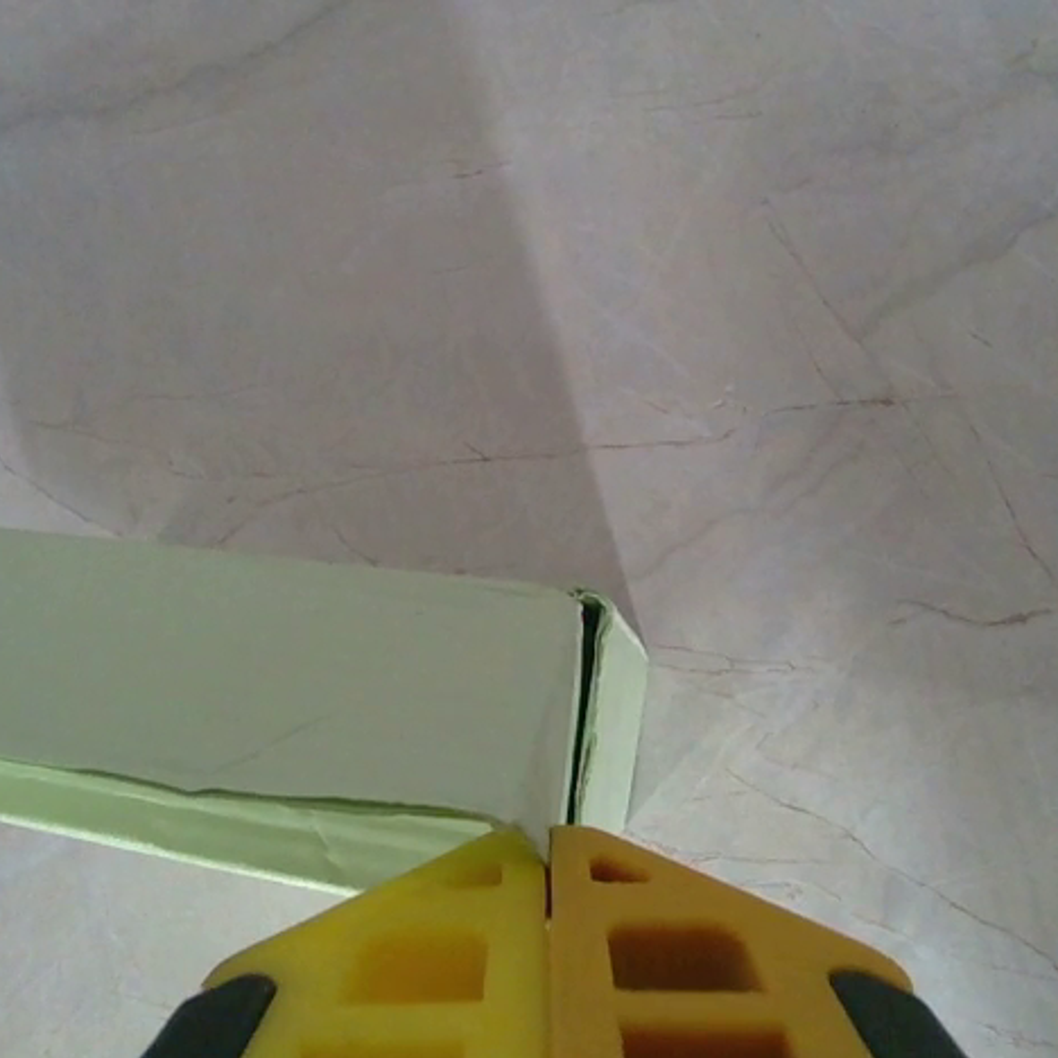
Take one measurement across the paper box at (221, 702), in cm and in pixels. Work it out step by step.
Real span ≈ 4.0 cm
Opposite edges: (204, 862), (238, 557)
Span in the image = √((238 − 204)² + (862 − 557)²) = 307 px
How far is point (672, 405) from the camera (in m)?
0.213
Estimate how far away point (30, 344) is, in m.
0.281
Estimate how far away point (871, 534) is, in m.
0.195
